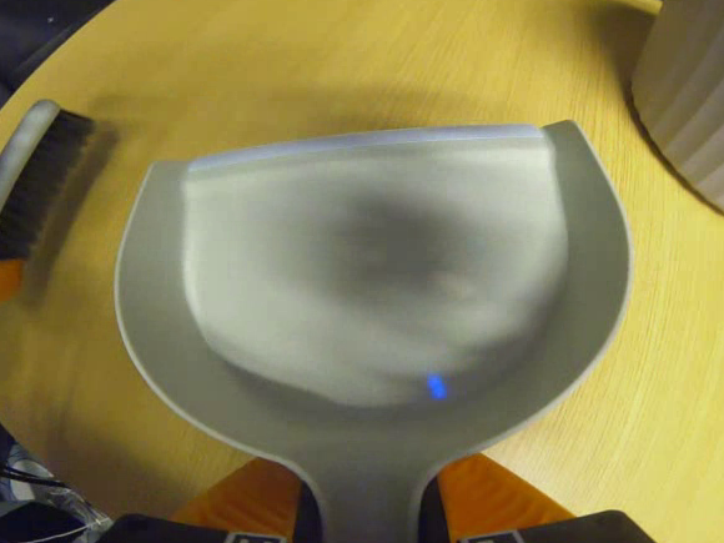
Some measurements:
(1) Pick the farther one: point (180, 13) or point (141, 458).
Solution: point (180, 13)
(2) Give the depth of point (161, 431) relative to the camera. (Unit: centimetres)
Solution: about 18.7 cm
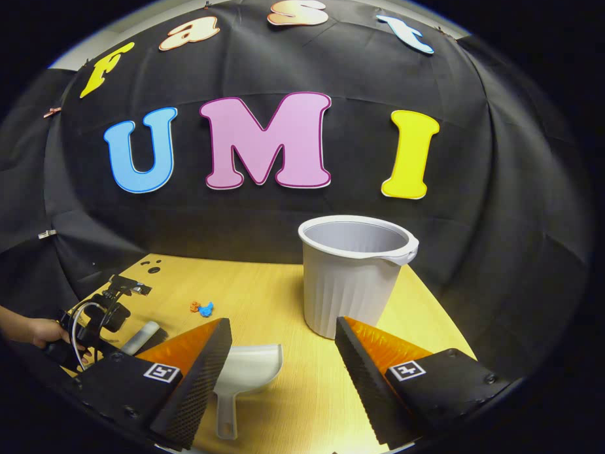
(3) Pick the farther one: the desk at (282, 297) or the garbage bin at (352, 277).
Solution: the desk
(4) Give the depth of point (258, 310) relative to the camera. (Unit: centimetres)
Solution: about 47.5 cm
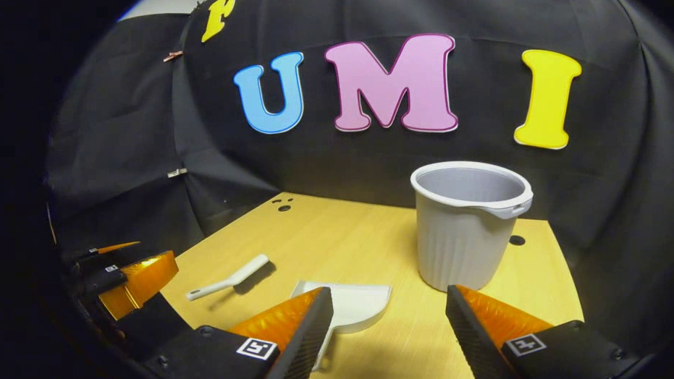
(5) Pick the farther one: the white dustpan at (357, 305) or the pale ribbed garbage bin at (469, 226).
Solution: the white dustpan
(6) Give the depth of the wooden desktop at (336, 236) relative to the camera. (Unit: centimetres)
Solution: about 65.2 cm
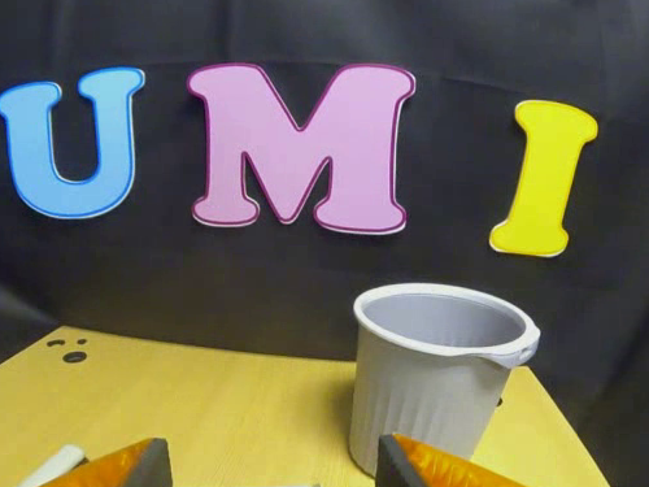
(7) Pick the farther one: point (489, 291) or the garbage bin at (432, 390).
Solution: point (489, 291)
(8) Give the depth of the desktop at (240, 399) relative to the camera. (Unit: centimetres)
Solution: about 63.3 cm
